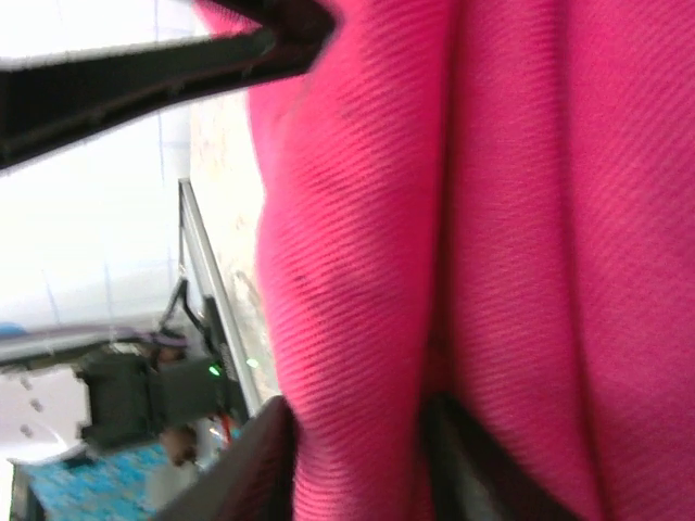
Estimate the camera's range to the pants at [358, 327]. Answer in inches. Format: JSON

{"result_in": 2.9}

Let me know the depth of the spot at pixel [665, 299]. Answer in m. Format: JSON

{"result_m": 0.064}

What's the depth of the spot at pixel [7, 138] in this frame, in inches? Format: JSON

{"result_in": 2.8}

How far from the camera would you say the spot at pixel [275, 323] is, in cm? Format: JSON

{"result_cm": 8.1}

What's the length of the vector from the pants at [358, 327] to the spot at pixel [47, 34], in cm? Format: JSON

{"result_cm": 54.5}

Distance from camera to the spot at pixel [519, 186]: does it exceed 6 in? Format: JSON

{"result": false}

